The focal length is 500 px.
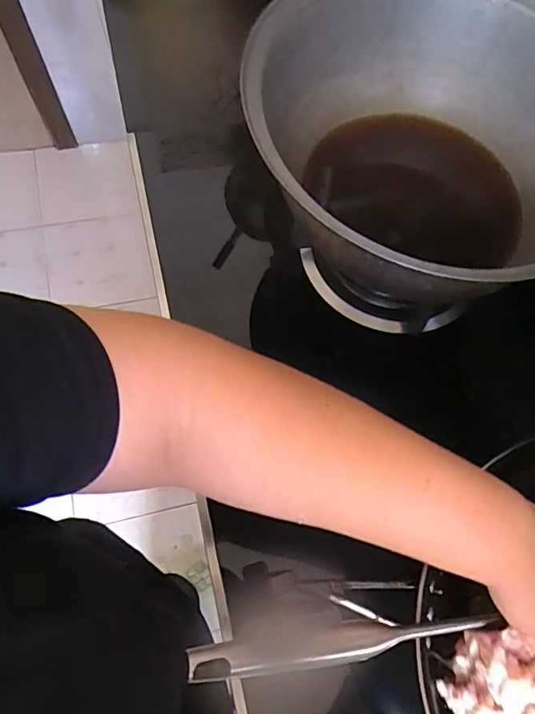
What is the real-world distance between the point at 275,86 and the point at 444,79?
0.680 ft

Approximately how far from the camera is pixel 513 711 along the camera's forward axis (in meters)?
0.29

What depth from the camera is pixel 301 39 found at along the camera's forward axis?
0.48 meters

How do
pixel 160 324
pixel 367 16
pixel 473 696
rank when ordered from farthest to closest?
pixel 367 16 > pixel 473 696 > pixel 160 324

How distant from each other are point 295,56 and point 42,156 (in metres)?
1.51

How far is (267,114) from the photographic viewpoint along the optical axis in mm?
511

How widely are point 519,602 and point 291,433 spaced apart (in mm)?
166

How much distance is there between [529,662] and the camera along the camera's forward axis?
0.990ft

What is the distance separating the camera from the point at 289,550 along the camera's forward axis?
0.66m

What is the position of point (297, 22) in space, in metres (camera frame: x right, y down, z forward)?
(0.030, -0.296, 0.476)

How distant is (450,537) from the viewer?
0.26 m

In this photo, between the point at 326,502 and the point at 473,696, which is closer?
the point at 326,502

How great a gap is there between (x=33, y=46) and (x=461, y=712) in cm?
192.2

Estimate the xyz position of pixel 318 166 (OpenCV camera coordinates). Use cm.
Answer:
(6.2, -21.6, 59.8)

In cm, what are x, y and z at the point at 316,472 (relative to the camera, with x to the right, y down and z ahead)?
(2.5, 5.9, 24.7)

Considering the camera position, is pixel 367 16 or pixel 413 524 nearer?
pixel 413 524

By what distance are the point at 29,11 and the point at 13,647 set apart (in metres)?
1.83

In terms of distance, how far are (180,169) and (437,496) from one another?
5.484ft

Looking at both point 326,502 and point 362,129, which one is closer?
point 326,502

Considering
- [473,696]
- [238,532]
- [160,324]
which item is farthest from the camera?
[238,532]

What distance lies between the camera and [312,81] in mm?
519

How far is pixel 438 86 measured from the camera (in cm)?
56.8

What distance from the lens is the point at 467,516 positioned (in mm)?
257
